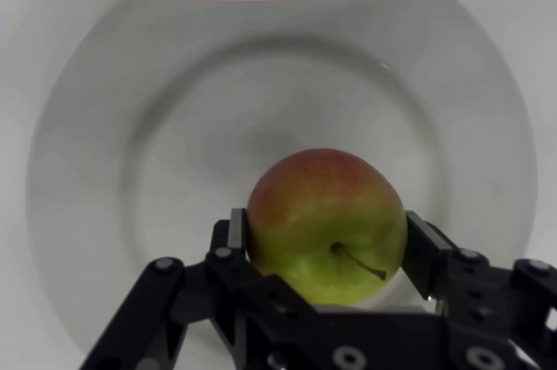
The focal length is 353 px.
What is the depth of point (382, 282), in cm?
14.3
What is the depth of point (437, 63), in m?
0.17
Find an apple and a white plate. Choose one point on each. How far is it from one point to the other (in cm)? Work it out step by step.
Apple: at (324, 211), depth ≈ 13.3 cm
White plate: at (74, 179), depth ≈ 17.6 cm
Difference across the image ≈ 11.6 cm
Depth difference = 17.6 - 13.3 = 4.3 cm
Distance = √(difference across the image² + depth difference²) = √(11.6² + 4.3²) = 12.4 cm
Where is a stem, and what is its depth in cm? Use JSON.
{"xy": [363, 264], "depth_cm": 13.9}
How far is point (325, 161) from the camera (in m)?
0.14
